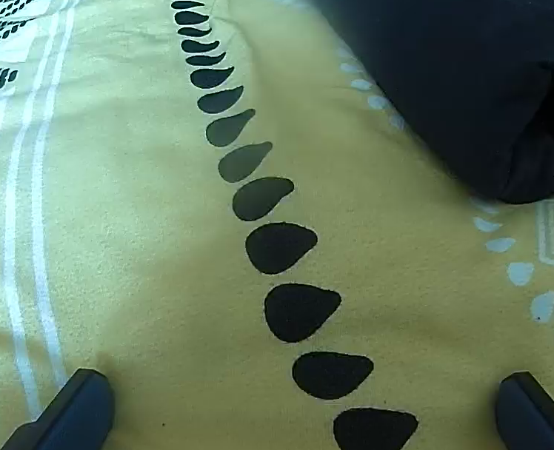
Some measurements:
Would you say the surface at (19, 401) is behind the surface at (159, 26), depth-wise, from the camera's view? (yes/no) No
Tell me how far into the scene the surface at (258, 57) sits, measured from the camera. 7.6 inches
Give me the direct distance from the surface at (225, 126) to the surface at (19, 401). 4.5 inches
How far is the surface at (400, 166) from where the picture was taken? 5.9 inches
What is the range offset of the surface at (218, 24) behind the surface at (225, 126)? 1.9 inches
What distance is the surface at (458, 263) from the camera at? 5.0 inches
